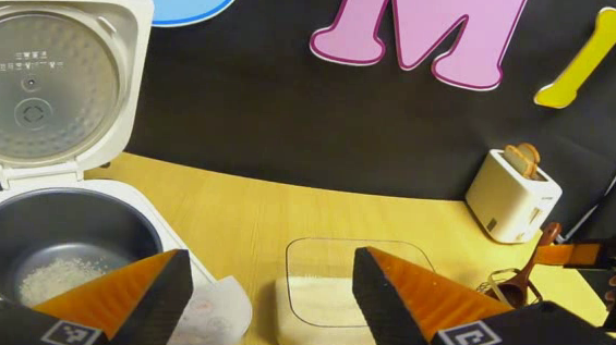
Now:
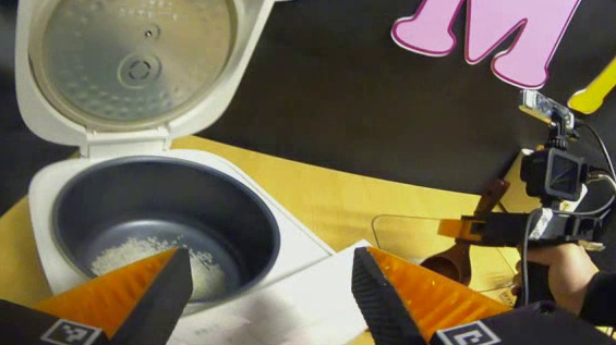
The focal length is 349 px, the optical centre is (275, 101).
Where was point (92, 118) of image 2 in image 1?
[4, 157]
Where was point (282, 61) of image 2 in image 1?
[203, 82]
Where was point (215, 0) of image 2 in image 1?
[87, 44]
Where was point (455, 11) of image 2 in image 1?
[379, 15]
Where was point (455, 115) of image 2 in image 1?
[400, 124]
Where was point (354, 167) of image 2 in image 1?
[301, 181]
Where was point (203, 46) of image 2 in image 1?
[88, 86]
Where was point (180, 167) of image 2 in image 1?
[84, 196]
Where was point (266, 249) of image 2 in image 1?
hidden
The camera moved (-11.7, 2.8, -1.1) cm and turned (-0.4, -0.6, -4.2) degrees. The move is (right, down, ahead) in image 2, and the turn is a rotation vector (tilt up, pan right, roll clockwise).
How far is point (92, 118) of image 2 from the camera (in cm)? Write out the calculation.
In image 1: (4, 157)
Lens distortion: too large to triangulate
Depth by eye ≈ 31.1 cm
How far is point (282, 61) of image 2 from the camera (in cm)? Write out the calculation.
In image 1: (203, 82)
Lens distortion: too large to triangulate
Depth by eye ≈ 55.8 cm
